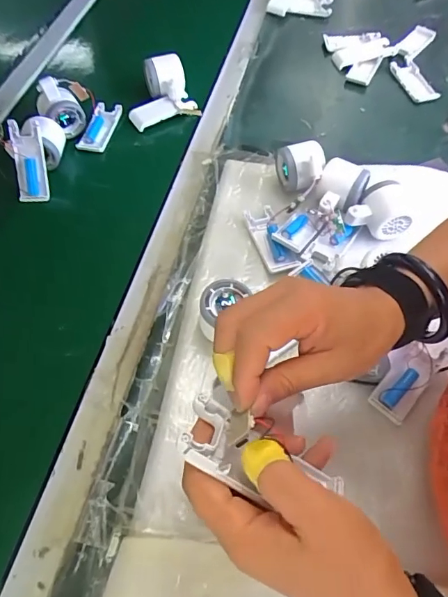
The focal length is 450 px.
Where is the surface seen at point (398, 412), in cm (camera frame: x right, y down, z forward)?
(17.9, 11.6, 46.3)

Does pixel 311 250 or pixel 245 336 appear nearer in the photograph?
pixel 245 336

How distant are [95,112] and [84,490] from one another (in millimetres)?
556

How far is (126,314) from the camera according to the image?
531 millimetres

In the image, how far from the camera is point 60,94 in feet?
2.162

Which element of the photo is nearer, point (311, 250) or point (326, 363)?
point (326, 363)

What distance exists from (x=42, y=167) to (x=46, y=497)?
418 millimetres

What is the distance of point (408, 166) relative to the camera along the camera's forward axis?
2.067ft

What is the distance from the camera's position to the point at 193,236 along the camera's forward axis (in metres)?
0.590

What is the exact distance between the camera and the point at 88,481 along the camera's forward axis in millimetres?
439

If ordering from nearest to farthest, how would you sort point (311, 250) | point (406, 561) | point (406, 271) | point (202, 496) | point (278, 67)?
point (202, 496)
point (406, 271)
point (406, 561)
point (311, 250)
point (278, 67)

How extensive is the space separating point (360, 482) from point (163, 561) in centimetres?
19.9

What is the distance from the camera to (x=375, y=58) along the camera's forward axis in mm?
784

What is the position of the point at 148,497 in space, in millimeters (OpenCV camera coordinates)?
(-71, 188, 429)

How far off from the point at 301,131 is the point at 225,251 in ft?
0.911

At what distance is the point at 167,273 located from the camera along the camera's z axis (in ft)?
1.833

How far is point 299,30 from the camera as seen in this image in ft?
2.795

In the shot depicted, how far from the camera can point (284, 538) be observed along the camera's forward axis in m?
0.213

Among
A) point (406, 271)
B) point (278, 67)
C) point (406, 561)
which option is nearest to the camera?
point (406, 271)

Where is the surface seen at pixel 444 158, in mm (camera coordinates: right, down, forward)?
(327, -208, 674)

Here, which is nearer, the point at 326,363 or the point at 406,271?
the point at 326,363

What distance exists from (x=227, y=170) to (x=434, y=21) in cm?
56.7

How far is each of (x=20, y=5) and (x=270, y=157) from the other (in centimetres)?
110.9
